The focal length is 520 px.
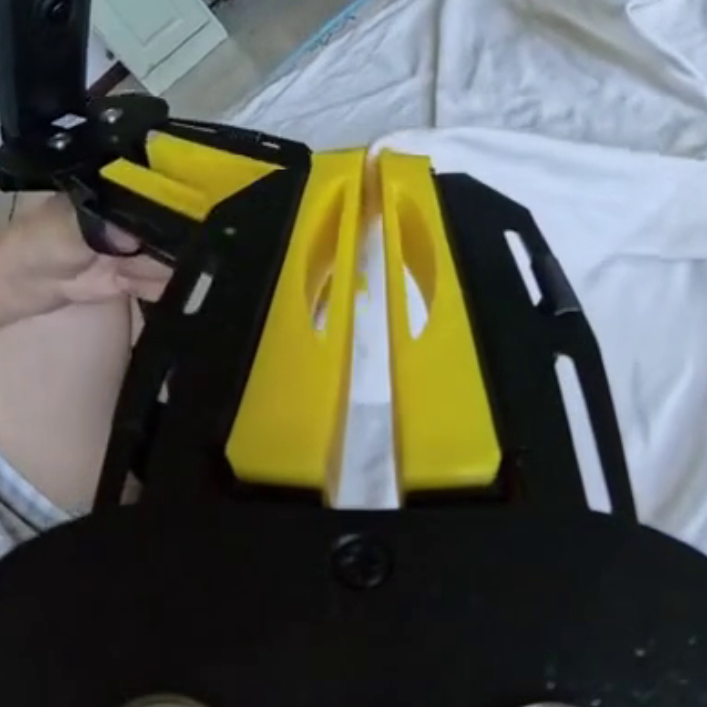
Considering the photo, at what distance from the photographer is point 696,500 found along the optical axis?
254 millimetres

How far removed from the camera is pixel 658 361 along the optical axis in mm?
289

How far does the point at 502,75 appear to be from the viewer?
1.434ft

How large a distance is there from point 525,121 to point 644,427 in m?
0.272

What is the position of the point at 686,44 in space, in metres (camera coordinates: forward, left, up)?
(0.339, -0.296, 0.247)

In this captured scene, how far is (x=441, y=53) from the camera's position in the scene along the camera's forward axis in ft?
1.636

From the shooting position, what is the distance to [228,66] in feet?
7.134

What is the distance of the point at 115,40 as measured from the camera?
6.761 ft

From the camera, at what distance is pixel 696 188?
30.2cm

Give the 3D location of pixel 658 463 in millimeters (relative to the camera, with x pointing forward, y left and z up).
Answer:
(271, -168, -73)

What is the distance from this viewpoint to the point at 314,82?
23.51 inches

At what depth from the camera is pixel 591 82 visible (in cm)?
37.9

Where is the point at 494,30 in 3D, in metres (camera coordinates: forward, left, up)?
(0.473, -0.156, 0.342)
